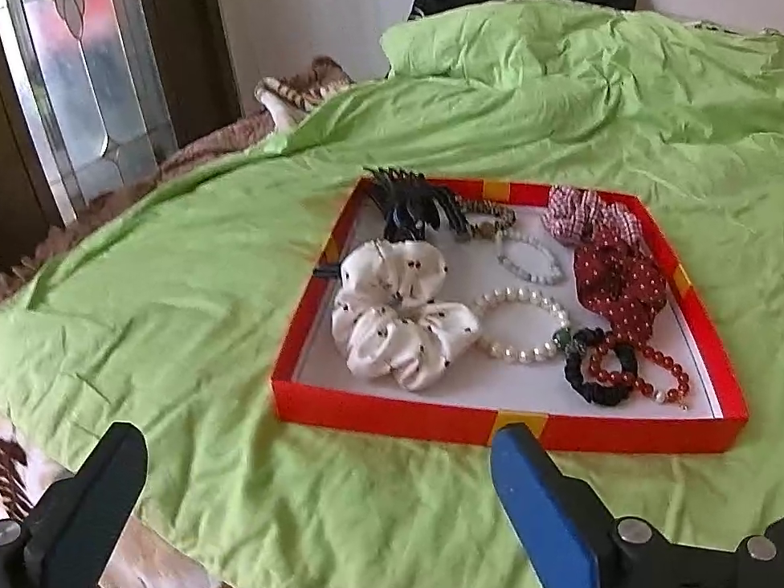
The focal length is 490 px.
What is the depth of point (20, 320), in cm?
37.6
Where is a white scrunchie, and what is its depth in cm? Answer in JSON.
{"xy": [389, 324], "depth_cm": 26.7}
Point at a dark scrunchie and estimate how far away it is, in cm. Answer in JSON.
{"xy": [581, 342], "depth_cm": 26.3}
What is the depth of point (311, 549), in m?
0.204
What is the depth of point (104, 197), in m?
0.604
